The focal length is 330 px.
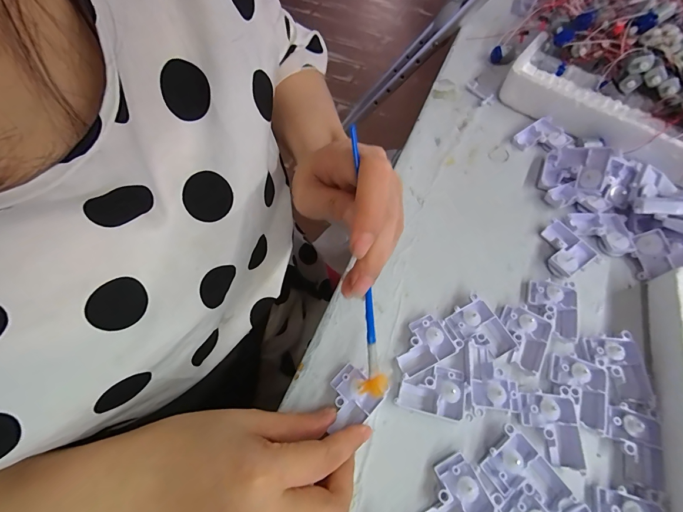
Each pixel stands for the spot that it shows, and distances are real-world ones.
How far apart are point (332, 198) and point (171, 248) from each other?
0.106 metres

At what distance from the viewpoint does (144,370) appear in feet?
0.676

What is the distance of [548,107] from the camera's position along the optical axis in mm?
367

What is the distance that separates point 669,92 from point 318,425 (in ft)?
1.536

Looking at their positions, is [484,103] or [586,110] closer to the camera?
[586,110]

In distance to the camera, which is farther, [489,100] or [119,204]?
[489,100]

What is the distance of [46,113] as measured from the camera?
143 millimetres

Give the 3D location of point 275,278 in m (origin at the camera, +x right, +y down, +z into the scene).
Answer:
(-0.060, 0.020, 0.303)

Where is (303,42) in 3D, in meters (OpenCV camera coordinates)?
(-0.040, -0.224, 0.349)

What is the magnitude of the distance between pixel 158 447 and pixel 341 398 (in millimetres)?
113

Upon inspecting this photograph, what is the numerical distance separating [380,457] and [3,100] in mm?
273

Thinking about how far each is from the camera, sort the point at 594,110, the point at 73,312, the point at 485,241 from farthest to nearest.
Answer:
the point at 594,110 → the point at 485,241 → the point at 73,312

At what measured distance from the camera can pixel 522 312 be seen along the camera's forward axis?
0.877 ft

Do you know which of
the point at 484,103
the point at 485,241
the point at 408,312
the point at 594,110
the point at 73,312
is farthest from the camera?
the point at 484,103

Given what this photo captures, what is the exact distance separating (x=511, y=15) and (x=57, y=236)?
64.3 cm

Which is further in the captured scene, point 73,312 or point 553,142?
point 553,142

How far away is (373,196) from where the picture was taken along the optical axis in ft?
0.529

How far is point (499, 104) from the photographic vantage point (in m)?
0.402

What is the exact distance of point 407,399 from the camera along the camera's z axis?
24.2 centimetres

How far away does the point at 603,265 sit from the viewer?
296 millimetres

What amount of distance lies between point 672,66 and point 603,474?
40.2 cm

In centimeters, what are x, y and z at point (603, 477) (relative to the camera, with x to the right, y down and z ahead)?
(17.7, 15.0, 22.5)

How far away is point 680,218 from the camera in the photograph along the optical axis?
0.284 m
